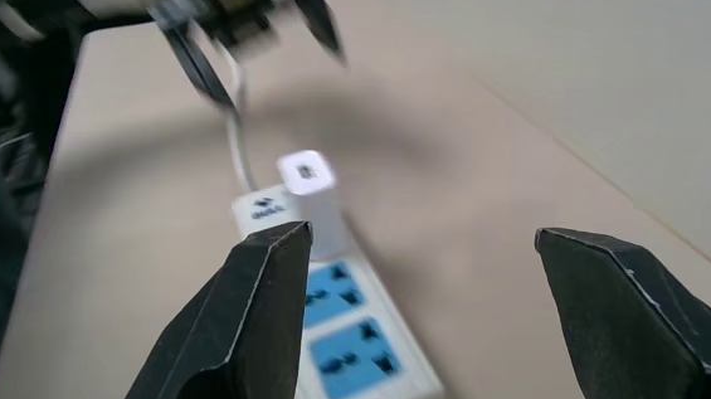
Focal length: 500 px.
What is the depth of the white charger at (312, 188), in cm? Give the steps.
Physical size ≈ 5.6 cm
Edge pixels: (299, 153), (337, 254)
Apparent size = √((337 − 299)² + (254 − 153)²) = 108 px
Distance from the camera = focal length × physical size / apparent size = 500 × 5.6 / 108 = 25.9 cm
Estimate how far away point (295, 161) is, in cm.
25.4
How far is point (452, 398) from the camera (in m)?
0.217
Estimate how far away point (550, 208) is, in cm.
31.1
